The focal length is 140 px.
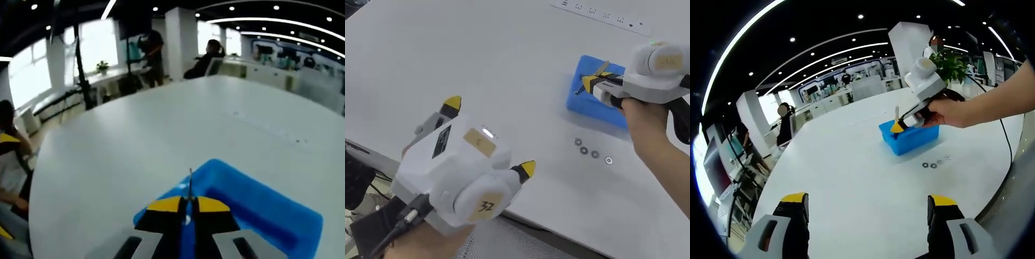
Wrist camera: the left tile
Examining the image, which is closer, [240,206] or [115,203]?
[240,206]

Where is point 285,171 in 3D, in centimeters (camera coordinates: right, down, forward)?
(20.2, 7.9, 18.2)

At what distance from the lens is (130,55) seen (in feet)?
4.90

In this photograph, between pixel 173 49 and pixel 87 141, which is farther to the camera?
pixel 173 49

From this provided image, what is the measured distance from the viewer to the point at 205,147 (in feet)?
0.91

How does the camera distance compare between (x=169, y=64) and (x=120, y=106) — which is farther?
(x=169, y=64)

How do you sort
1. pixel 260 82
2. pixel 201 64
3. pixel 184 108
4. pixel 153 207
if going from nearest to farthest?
pixel 153 207
pixel 184 108
pixel 201 64
pixel 260 82

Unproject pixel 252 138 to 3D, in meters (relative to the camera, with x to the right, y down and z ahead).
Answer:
(0.181, 0.021, 0.280)

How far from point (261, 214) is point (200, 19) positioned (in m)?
5.42

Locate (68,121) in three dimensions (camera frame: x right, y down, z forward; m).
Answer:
(-0.459, -0.031, 0.481)

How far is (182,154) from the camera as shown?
0.26 m

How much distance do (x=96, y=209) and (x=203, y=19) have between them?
552.8 cm

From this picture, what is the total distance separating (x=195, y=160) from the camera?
0.25 metres

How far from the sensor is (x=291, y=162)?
19.5 centimetres

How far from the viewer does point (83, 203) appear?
6.83 inches

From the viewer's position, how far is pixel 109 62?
11.391 feet

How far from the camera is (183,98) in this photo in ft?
1.74

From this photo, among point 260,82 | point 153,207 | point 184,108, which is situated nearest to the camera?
point 153,207

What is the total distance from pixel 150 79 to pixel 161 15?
9.784 ft

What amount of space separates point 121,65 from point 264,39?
546.2cm

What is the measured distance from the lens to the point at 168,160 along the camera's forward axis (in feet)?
0.84

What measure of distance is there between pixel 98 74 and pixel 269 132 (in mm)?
3120

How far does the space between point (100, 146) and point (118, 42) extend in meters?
4.27
